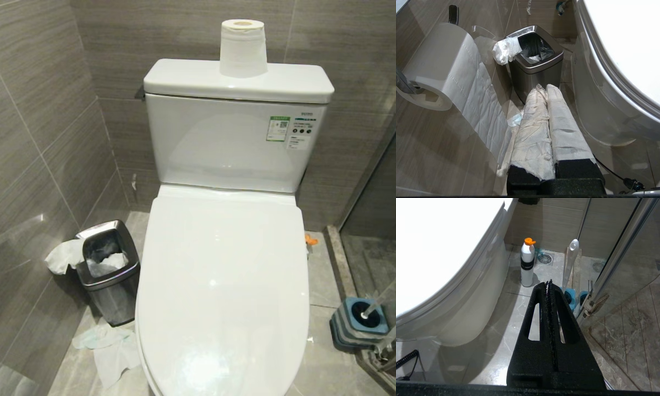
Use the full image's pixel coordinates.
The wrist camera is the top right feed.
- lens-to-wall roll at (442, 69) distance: 21 cm
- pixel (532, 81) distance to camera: 67 cm
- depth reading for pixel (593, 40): 47 cm
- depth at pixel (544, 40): 69 cm
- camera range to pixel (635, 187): 49 cm
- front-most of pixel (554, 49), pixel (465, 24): pixel (465, 24)
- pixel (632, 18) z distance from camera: 47 cm
